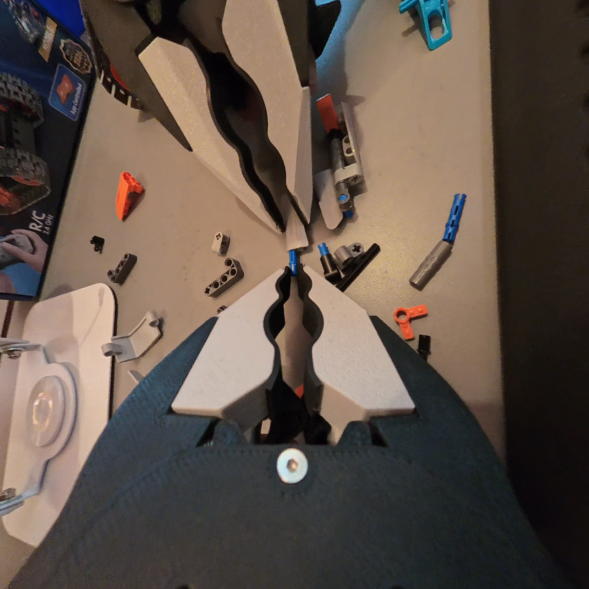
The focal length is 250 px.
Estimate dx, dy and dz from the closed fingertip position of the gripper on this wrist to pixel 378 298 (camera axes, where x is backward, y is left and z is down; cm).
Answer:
(2.0, -4.5, 1.8)

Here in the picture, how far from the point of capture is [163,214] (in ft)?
0.717

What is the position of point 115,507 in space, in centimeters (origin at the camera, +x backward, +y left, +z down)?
(-4.4, 3.2, 3.8)

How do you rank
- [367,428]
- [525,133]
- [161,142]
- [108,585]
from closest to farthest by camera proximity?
[108,585]
[367,428]
[525,133]
[161,142]

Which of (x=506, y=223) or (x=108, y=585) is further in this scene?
(x=506, y=223)

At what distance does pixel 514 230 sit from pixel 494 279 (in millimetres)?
22

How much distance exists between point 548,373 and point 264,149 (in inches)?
7.86

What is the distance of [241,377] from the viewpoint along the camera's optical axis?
7.2 cm

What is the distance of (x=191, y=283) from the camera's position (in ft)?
0.630

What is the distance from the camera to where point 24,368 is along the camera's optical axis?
0.270 metres

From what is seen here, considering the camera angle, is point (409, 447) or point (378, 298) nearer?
point (409, 447)

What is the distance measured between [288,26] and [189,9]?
0.165 ft

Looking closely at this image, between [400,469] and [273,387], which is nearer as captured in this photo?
[400,469]

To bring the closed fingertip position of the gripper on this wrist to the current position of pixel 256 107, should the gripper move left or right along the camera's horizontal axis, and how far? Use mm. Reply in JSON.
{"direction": "left", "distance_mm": 23}

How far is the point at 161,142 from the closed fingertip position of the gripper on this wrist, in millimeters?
201

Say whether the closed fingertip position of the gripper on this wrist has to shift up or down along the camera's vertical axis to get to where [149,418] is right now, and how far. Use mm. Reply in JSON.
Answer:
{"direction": "down", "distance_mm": 46}

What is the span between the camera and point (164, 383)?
7.0 cm

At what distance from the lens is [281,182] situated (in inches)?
6.72

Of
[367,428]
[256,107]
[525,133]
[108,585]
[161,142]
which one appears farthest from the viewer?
[161,142]

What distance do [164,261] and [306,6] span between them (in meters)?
0.181

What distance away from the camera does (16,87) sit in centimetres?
25.7

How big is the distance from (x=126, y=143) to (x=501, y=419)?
375 mm

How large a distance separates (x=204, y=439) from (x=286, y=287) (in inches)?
3.16

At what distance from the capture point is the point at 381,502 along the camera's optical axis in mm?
44

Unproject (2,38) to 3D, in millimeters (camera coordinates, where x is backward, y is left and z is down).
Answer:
(-246, 291, -255)

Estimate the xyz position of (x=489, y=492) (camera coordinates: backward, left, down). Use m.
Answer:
(-0.049, -0.038, 0.039)

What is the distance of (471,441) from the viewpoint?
0.057 meters
